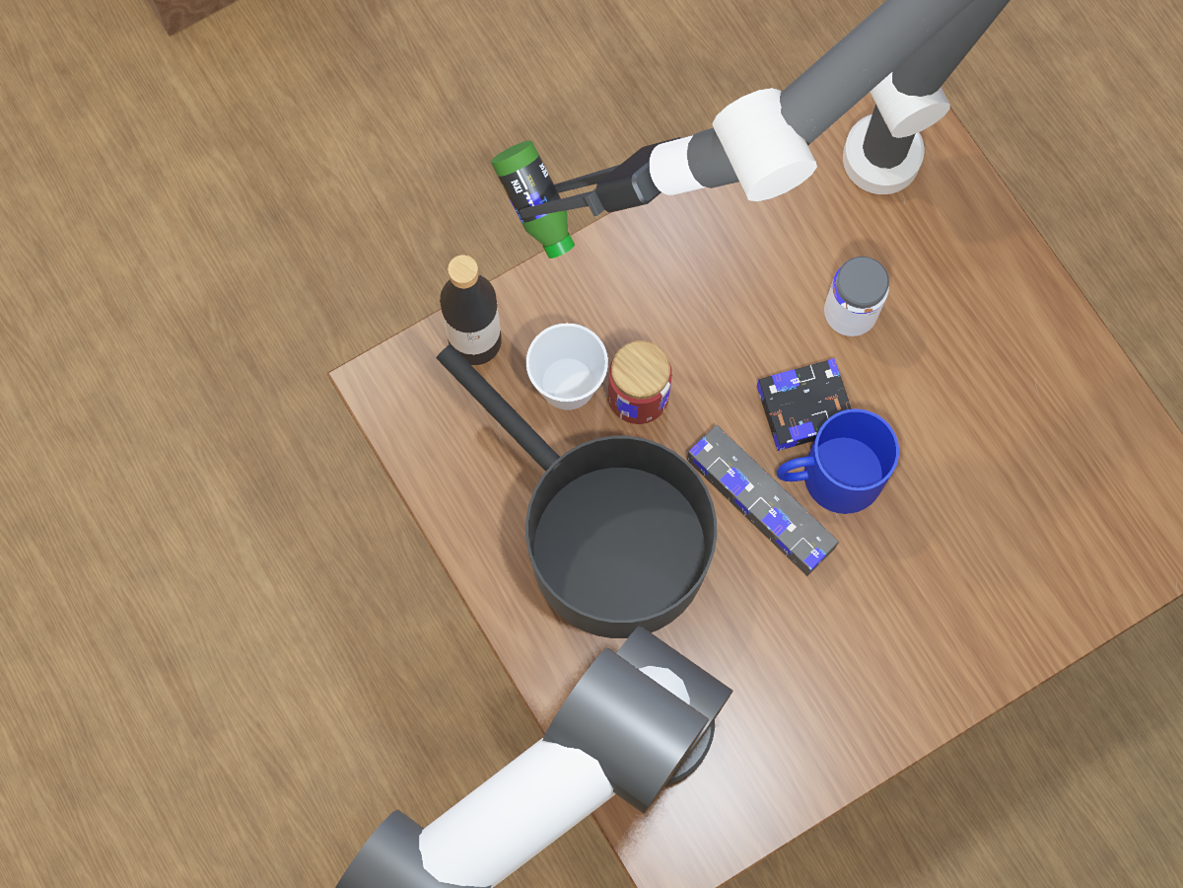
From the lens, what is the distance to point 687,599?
206.1 cm

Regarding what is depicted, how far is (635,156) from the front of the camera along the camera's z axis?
1.875 metres

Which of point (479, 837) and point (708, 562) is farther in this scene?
point (708, 562)

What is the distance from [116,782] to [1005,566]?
1.393 meters

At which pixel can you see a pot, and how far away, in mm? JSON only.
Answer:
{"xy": [608, 523], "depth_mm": 2174}

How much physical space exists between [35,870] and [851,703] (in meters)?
1.337

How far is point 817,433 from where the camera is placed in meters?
2.094

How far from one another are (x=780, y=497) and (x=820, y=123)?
1.737 ft

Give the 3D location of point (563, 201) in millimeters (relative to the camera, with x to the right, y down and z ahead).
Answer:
(-27, -232, 1898)

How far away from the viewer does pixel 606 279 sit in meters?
2.252

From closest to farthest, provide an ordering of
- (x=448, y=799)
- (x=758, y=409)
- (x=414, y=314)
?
(x=758, y=409)
(x=448, y=799)
(x=414, y=314)

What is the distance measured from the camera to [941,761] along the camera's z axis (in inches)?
113.69

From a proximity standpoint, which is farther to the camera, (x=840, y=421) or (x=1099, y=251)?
(x=1099, y=251)

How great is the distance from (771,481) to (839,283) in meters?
0.226

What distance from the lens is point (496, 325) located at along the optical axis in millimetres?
2148

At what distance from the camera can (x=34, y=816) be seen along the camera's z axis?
2863mm

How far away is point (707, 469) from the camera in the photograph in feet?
7.075

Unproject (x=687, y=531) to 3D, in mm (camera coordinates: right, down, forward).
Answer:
(106, 96, 2172)
